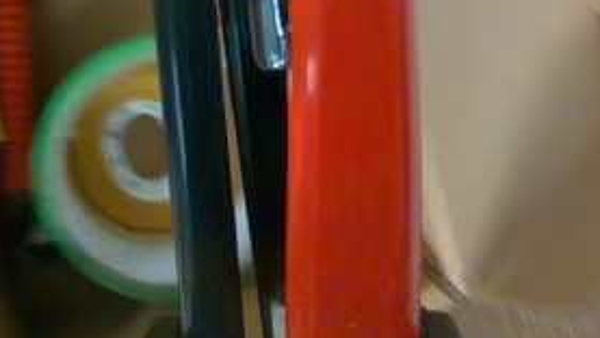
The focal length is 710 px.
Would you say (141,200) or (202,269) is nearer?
(202,269)

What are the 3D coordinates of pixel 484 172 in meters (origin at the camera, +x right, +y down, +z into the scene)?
(0.057, 0.001, 0.219)

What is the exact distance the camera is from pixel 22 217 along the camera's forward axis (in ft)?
0.798

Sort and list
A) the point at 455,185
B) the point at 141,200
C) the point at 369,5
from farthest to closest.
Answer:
the point at 141,200 > the point at 455,185 > the point at 369,5

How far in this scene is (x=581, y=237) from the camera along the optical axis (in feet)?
0.768

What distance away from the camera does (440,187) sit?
207 mm

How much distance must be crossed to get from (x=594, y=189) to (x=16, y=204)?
7.85 inches

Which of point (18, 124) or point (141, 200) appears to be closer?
point (18, 124)

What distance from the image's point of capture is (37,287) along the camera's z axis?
0.893ft

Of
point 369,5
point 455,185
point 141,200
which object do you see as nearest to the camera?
point 369,5

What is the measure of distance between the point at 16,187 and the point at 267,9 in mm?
178

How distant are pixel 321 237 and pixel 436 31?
0.512 feet

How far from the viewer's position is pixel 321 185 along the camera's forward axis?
0.223 ft

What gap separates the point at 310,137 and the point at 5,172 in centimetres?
18.4

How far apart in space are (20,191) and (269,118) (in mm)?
177

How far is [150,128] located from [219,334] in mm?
195

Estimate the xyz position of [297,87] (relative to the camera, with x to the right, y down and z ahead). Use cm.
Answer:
(0.0, -0.8, 6.7)

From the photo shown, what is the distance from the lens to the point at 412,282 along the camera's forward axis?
0.072 metres

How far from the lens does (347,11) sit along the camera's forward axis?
6.5 centimetres

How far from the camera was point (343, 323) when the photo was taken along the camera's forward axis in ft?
0.230

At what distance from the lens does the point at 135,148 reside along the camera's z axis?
0.263 meters

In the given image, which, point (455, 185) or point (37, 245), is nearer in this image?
point (455, 185)

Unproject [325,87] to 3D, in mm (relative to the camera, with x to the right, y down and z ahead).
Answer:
(2, -8, 66)
